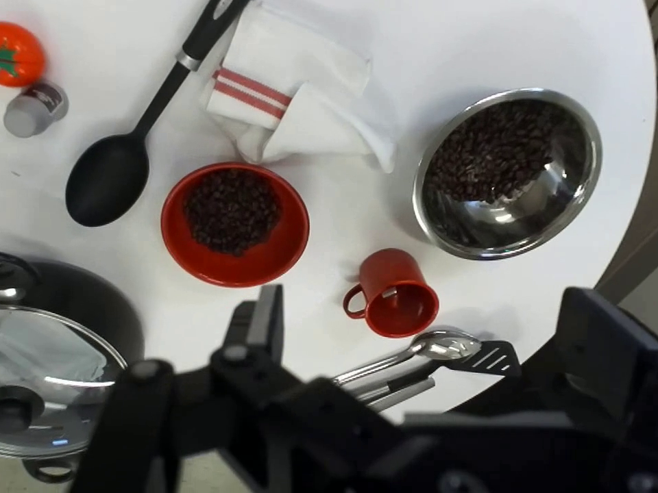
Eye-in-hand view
For this photo, is the grey shaker near (x=26, y=118) or the lidded pot near (x=112, y=302) closer to the camera? Answer in a sentence.
The nearer one is the grey shaker.
I'm trying to tell which is farther from the camera, the red bowl near (x=290, y=240) or the folded cloth near (x=297, y=62). Answer in a sentence.
The red bowl sits farther back.
Checking: how far is the tomato near (x=23, y=51) from my camera right now? Tell me briefly.
0.470 metres or so.
please estimate depth for pixel (x=469, y=334)
Tell me briefly.
Estimated at 0.738 metres.
How far away does the steel bowl near (x=502, y=235) sit from the point where this was shot? Answer in a sentence.
I'd estimate 0.621 metres.
How far from the camera would you say pixel (x=641, y=68) is? Answer in a sentence.
That's 0.555 metres.
Of pixel (x=404, y=346) and pixel (x=51, y=300), which has the smaller depth? Answer in a sentence.
Pixel (x=51, y=300) is closer.
Range to pixel (x=86, y=63)? Answer in a sentence.
Its depth is about 0.503 metres.
